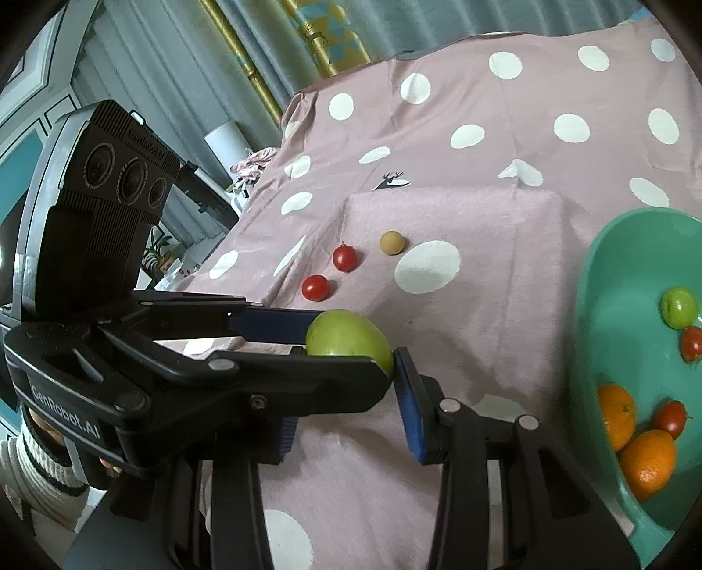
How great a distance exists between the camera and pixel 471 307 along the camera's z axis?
8.11 inches

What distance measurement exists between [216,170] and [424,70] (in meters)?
1.419

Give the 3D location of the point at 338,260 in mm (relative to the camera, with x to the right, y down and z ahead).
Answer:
(-17, -29, 304)

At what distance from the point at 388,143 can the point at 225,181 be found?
1313mm

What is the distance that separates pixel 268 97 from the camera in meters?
0.928

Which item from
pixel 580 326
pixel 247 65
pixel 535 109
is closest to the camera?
pixel 580 326

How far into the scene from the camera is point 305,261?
32.3cm

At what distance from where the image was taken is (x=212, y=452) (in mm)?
56

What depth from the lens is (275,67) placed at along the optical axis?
0.750 metres

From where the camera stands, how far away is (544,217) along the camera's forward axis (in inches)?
7.94

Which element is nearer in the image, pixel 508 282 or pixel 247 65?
pixel 508 282

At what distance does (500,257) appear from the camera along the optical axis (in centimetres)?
21.9

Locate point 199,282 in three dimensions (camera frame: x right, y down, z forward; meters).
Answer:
(-0.302, -0.008, 0.470)

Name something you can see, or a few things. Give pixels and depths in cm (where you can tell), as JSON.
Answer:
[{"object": "fruit", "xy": [348, 340], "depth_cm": 10.5}, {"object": "teal bowl", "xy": [592, 307]}]

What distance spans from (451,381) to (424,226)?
0.185m

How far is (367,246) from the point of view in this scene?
0.326 meters

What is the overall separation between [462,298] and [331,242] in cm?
18.5

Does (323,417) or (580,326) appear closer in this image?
(580,326)
